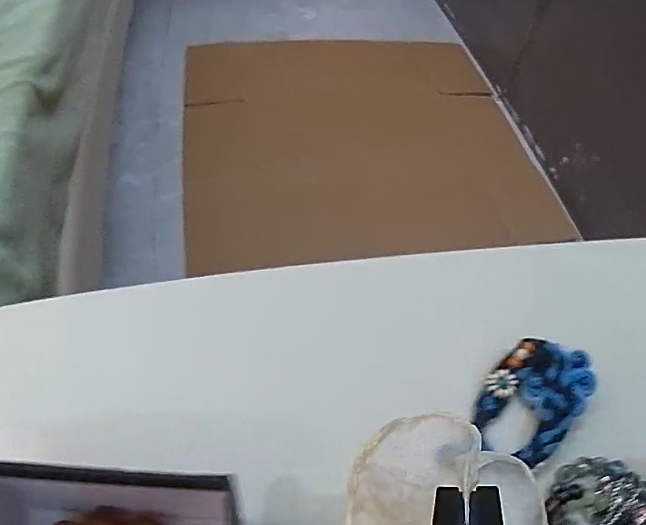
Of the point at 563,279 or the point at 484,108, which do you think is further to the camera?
the point at 484,108

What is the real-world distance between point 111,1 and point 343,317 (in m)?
0.800

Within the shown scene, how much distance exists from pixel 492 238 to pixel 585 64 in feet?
1.246

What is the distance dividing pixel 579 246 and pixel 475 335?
0.107 meters

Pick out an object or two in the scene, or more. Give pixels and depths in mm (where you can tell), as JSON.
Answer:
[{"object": "sheer white pouch", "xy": [403, 500]}, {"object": "green-covered bed", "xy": [4, 136], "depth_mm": 380}, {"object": "white table", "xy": [231, 381], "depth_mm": 257}]

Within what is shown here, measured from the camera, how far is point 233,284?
290 mm

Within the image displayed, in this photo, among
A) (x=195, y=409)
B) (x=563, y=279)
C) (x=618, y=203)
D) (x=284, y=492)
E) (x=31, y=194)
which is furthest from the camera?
(x=618, y=203)

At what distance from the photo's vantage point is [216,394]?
25.2 centimetres

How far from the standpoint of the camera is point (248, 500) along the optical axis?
0.222 metres

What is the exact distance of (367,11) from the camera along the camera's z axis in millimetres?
1426

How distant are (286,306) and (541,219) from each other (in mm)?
820

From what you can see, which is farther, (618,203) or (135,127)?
(135,127)

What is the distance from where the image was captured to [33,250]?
1.286 feet

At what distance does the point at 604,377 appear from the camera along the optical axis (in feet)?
0.887

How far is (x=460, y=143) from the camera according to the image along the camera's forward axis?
1091 millimetres

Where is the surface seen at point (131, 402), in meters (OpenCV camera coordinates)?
(-0.092, 0.061, 0.245)

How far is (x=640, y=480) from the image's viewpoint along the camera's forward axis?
0.747ft

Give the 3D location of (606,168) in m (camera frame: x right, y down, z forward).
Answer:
(0.484, -0.181, 0.884)
